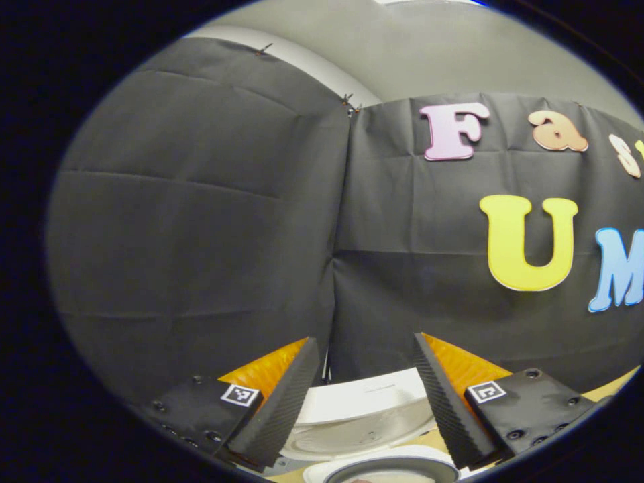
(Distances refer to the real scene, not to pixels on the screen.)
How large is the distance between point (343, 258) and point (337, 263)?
33 mm

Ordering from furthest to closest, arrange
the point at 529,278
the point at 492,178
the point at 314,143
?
the point at 314,143, the point at 492,178, the point at 529,278

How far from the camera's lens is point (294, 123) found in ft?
2.409

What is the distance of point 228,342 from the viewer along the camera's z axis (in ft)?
1.834

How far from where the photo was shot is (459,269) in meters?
0.533

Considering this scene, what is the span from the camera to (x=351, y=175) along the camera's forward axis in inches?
34.69

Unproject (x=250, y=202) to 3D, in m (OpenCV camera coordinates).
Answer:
(-0.228, -0.135, 0.640)

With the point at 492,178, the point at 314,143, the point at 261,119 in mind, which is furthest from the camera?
the point at 314,143

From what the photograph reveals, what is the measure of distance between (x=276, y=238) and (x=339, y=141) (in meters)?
0.599

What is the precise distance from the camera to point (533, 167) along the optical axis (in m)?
0.399

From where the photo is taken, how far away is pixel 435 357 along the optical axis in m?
0.095

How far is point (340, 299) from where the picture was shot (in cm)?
74.6

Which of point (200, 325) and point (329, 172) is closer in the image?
point (200, 325)

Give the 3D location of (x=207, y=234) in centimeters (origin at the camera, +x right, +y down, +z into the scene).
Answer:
(-32.9, -2.3, 55.0)

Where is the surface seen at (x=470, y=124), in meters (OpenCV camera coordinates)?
(0.548, -0.535, 0.565)

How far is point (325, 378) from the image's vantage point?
28.86 inches

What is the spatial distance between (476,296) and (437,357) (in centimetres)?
55.3

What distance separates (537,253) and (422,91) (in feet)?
9.185

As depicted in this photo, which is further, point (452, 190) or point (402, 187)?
point (402, 187)

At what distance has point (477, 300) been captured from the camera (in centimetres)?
48.2

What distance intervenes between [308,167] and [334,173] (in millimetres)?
136

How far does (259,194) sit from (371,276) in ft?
1.585

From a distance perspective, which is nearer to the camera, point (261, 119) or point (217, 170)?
point (217, 170)
